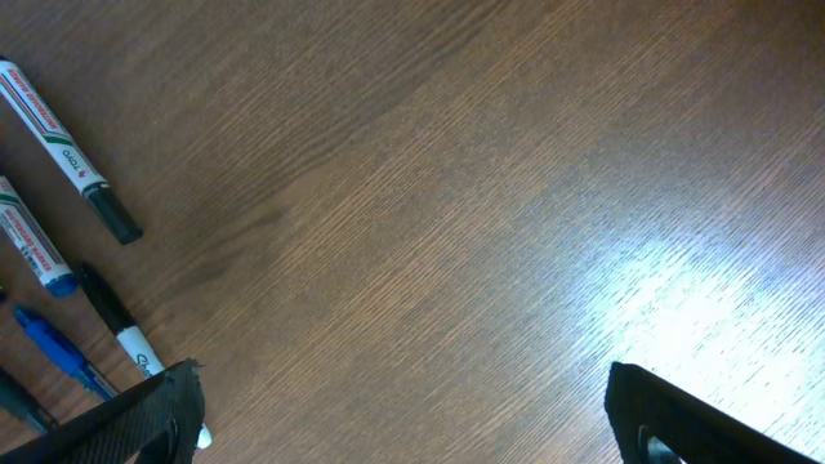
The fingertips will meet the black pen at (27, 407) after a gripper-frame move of 23.6 cm to the left, 13.4 cm down and 11.4 cm forward.
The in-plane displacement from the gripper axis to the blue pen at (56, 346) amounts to 21.6 cm to the left and 9.8 cm down.
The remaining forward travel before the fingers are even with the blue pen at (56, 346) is 12.7 cm.
